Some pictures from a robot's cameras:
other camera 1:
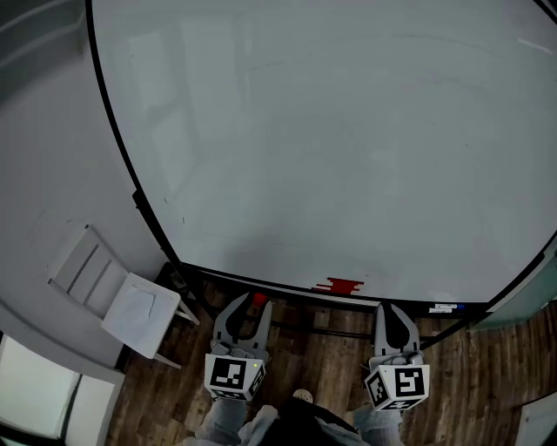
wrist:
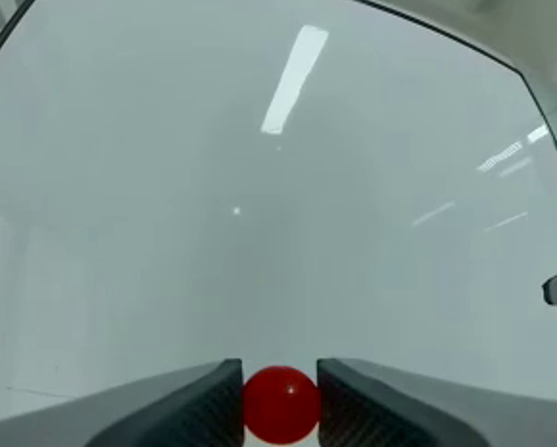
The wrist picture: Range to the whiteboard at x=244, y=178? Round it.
Depth: 31 centimeters.

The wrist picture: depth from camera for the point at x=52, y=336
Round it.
Around 21 centimeters.

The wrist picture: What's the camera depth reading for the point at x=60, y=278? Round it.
About 23 centimeters from the camera.

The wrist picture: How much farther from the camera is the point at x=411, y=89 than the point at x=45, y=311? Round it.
My estimate is 23 centimeters.

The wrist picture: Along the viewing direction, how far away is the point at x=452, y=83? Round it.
Roughly 50 centimeters.

